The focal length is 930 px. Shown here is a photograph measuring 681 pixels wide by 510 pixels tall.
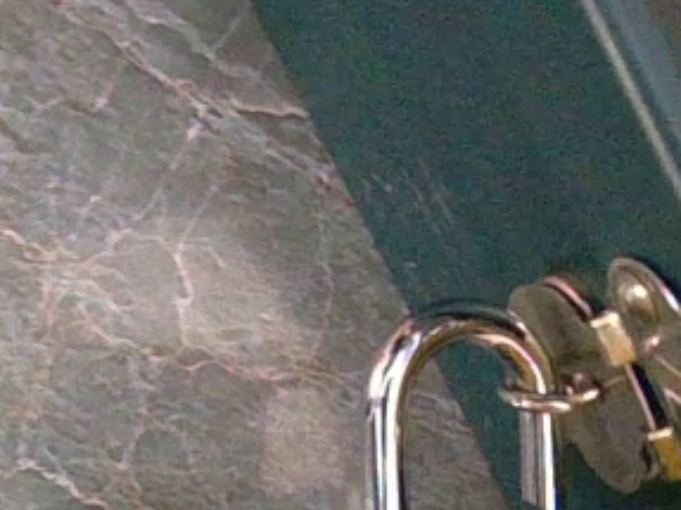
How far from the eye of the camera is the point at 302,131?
0.133 meters

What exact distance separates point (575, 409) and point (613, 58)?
1.34 inches

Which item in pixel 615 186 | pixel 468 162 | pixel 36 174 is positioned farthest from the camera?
pixel 36 174

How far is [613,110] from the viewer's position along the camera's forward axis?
0.067 meters

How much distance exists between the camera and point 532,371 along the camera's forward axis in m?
0.083

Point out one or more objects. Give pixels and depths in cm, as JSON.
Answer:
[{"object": "silver hasp", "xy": [675, 399], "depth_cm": 7.4}]

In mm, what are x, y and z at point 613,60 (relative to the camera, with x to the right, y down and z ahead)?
(19, -14, 65)

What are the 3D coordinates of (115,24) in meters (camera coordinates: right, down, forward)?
(-0.030, -0.031, 0.130)

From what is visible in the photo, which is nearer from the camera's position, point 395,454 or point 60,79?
point 395,454

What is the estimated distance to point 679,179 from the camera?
6.4 centimetres

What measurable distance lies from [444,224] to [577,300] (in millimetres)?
28

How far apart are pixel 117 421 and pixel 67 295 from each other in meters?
0.017

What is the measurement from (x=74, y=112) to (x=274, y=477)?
5.5 centimetres

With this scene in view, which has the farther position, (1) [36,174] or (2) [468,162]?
(1) [36,174]

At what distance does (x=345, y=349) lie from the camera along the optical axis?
0.129m

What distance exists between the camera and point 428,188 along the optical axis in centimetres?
10.6

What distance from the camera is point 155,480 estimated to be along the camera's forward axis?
0.396 feet

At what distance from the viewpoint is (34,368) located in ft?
0.394
